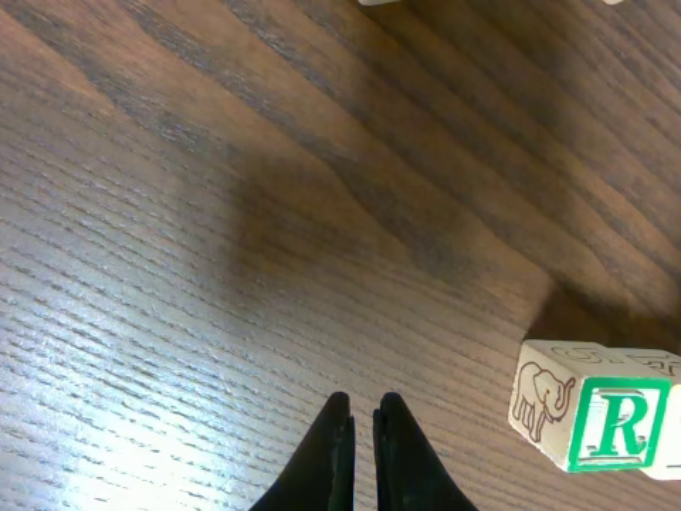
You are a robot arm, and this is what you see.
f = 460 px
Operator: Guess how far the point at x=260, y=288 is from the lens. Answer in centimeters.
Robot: Roughly 13 cm from the viewpoint.
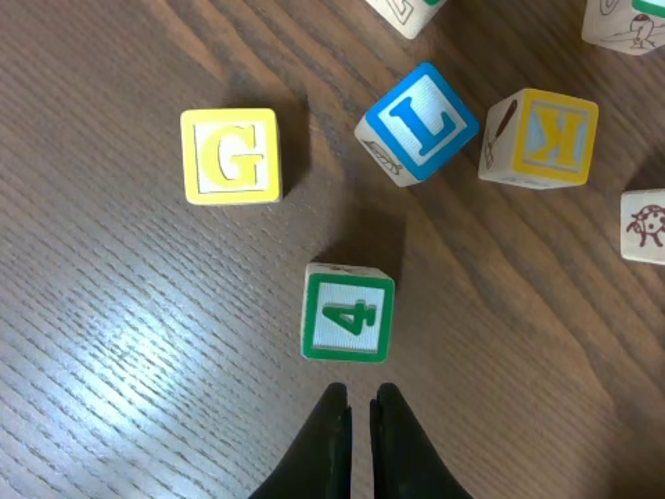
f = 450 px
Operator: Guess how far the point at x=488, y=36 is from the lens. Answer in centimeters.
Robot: Roughly 18 cm from the viewpoint.
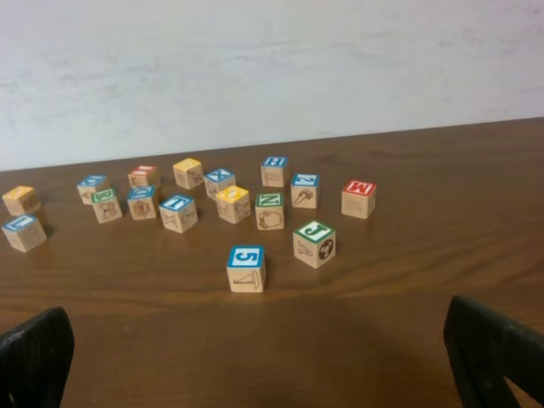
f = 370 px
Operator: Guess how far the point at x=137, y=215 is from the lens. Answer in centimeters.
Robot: Roughly 45 cm from the viewpoint.
